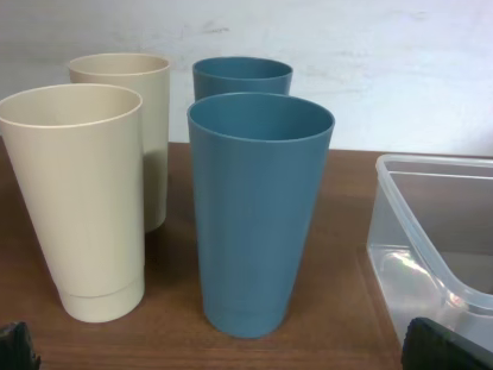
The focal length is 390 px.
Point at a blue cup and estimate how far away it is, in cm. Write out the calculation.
Position in the image: (276, 120)
Edges: (214, 325), (266, 94)
Size in the image = √((266 − 214)² + (325 − 94)²) = 237 px
Actual size ≈ 17.8 cm
Depth = focal length × actual size ÷ size in the image = 390 × 17.8 ÷ 237 = 29.3 cm
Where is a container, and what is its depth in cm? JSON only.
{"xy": [448, 199], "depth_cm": 36.4}
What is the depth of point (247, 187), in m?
0.217
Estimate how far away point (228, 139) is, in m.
0.204
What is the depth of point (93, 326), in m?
0.304
